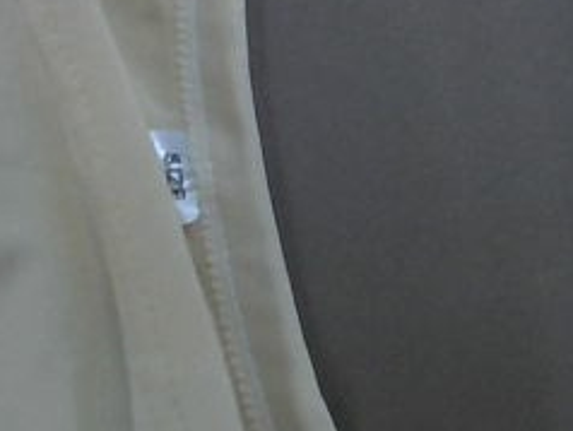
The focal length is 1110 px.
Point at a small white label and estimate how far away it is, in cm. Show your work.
Location: (174, 152)
Edges: (166, 131), (194, 219)
Apparent size = √((194 − 166)² + (219 − 131)²) = 92 px
Physical size ≈ 2.0 cm
Distance = focal length × physical size / apparent size = 1110 × 2.0 / 92 = 24.1 cm
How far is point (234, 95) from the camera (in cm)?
24.3
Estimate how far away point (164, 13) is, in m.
0.247
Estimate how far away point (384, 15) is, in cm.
25.1
